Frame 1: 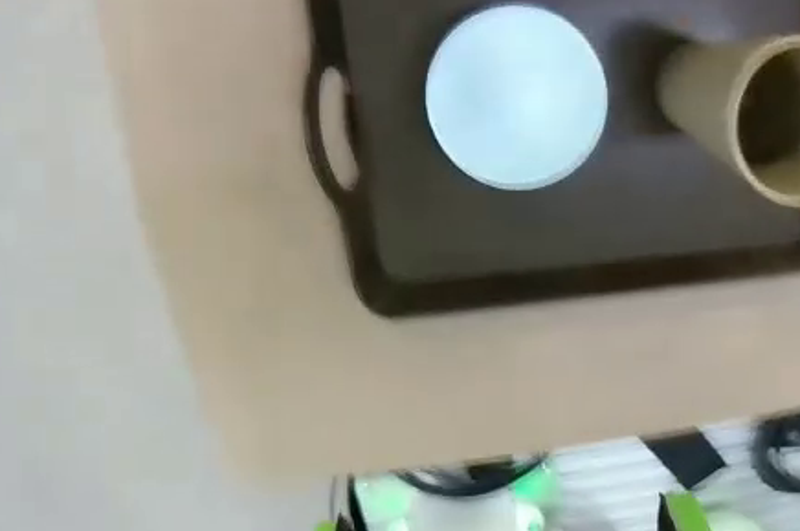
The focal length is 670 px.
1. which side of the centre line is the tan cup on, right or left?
right
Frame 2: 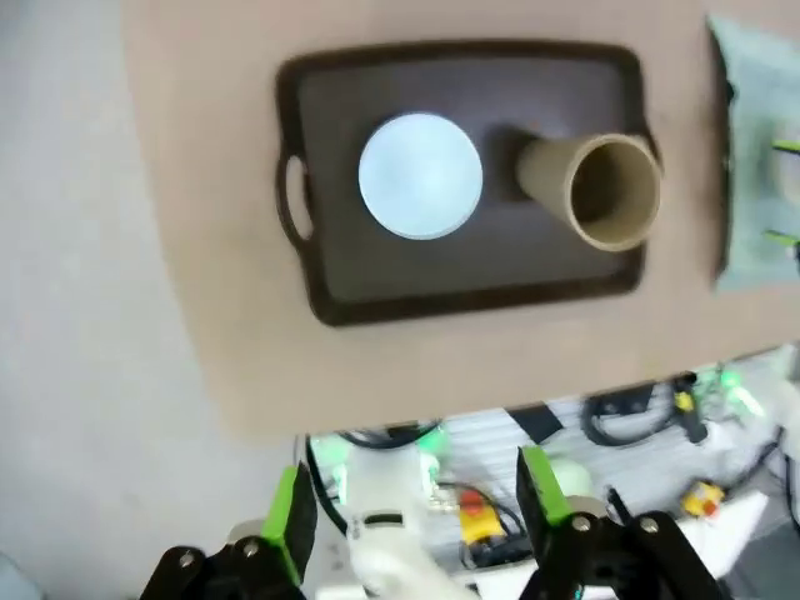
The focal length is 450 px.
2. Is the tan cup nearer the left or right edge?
right
